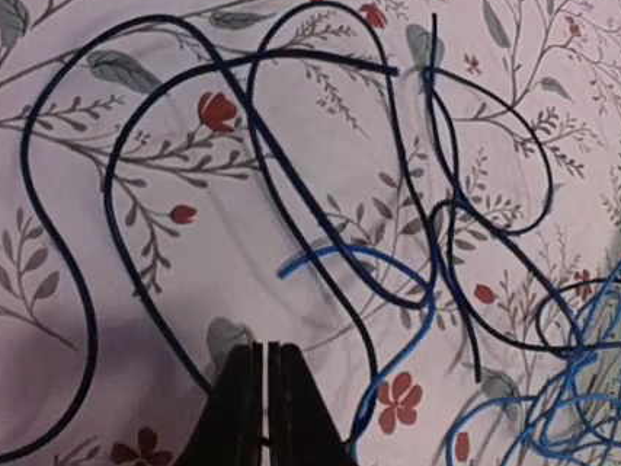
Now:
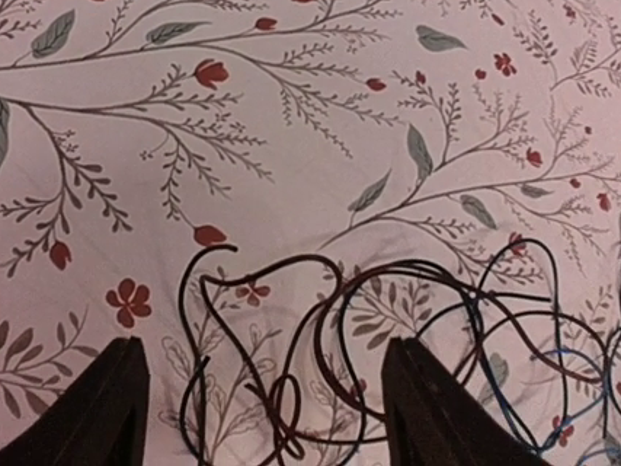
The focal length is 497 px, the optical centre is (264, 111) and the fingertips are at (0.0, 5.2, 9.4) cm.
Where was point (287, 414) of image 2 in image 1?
out of view
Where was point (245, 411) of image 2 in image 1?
out of view
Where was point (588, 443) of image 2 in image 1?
[459, 400]
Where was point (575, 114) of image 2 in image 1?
out of view
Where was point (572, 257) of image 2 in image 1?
[334, 108]
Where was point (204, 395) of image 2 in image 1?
out of view
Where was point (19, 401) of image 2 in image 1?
out of view
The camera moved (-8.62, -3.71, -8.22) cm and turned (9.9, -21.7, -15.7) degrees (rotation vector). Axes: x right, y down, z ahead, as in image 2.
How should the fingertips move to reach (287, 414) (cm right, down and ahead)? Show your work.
Match in image 1: out of view, so can't triangulate
Depth ≈ 15.5 cm
Right of the camera ≈ 0.8 cm
Down from the camera ≈ 10.8 cm
Offset = (right, down, depth) − fingertips = (0.8, 10.8, 15.5) − (0.0, 5.2, 9.4) = (0.8, 5.6, 6.1) cm
Between the fingers? no
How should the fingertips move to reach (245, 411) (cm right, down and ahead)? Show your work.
Match in image 1: out of view, so can't triangulate
Depth ≈ 15.3 cm
Right of the camera ≈ -0.7 cm
Down from the camera ≈ 10.5 cm
Offset = (right, down, depth) − fingertips = (-0.7, 10.5, 15.3) − (0.0, 5.2, 9.4) = (-0.7, 5.3, 5.9) cm
Between the fingers? no
